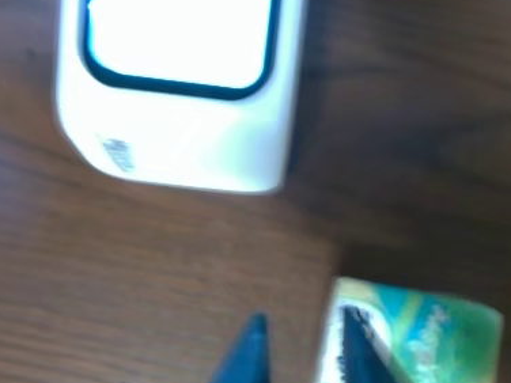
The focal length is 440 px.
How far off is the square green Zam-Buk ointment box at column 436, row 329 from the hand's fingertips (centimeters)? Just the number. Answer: 10.6
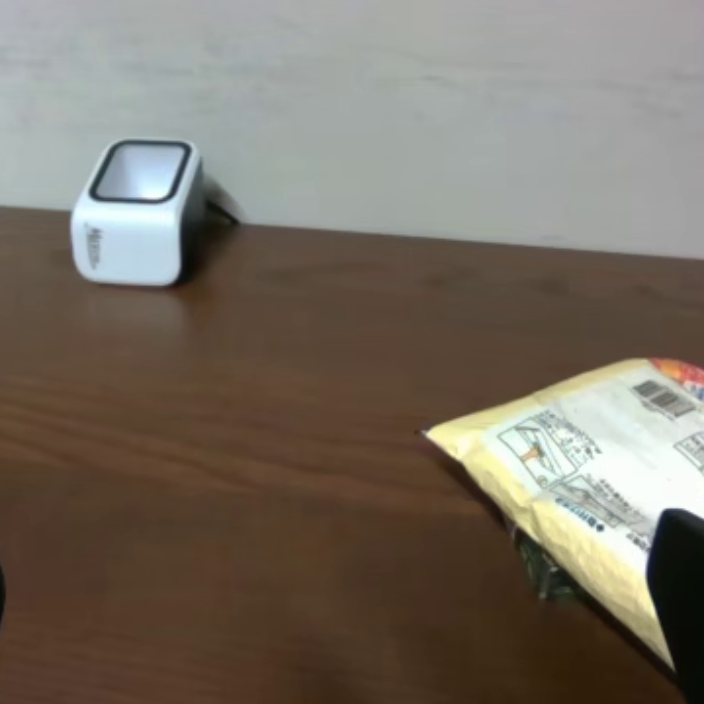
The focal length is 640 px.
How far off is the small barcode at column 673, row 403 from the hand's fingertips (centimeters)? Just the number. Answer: 26.4
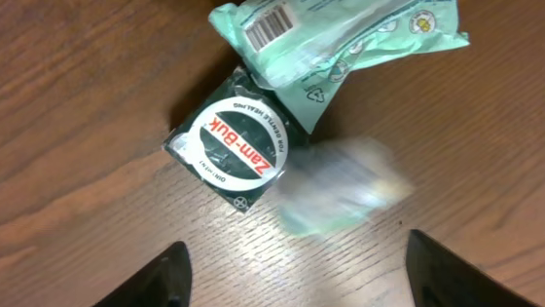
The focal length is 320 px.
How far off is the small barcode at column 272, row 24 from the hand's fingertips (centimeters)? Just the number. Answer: 11.2
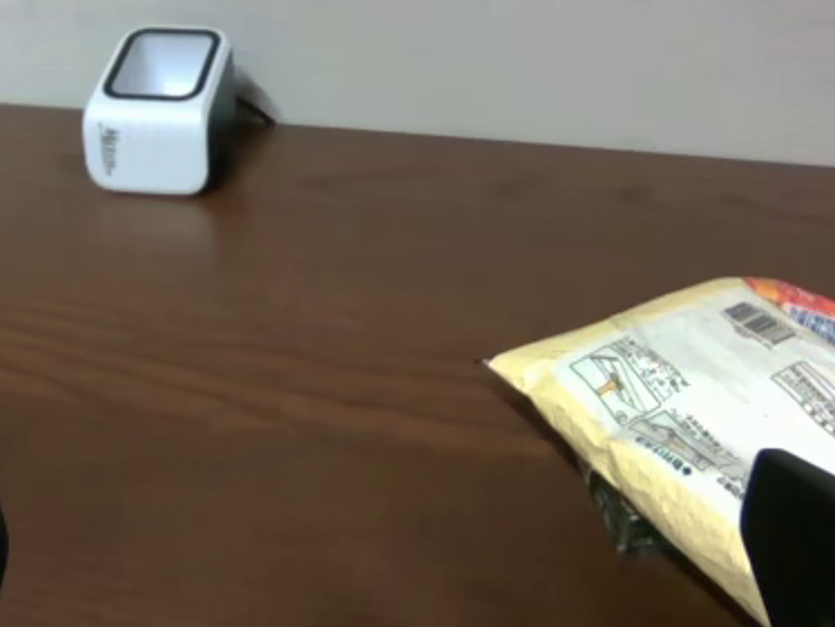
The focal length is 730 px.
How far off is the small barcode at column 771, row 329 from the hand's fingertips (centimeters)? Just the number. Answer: 26.4
